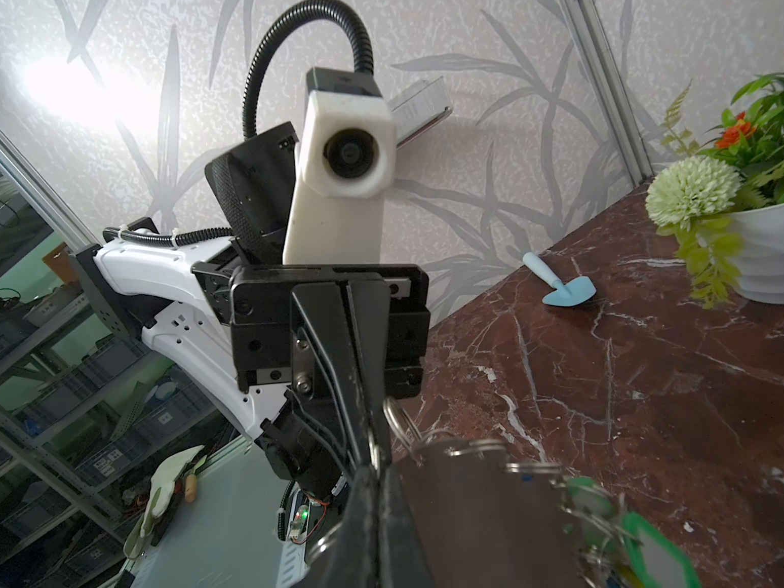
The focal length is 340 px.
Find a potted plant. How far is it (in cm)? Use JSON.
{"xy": [762, 200], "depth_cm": 29.4}
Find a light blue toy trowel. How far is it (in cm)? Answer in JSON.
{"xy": [573, 293], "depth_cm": 52.1}
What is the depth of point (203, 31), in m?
0.620
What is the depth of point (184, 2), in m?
0.606
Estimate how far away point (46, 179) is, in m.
0.666
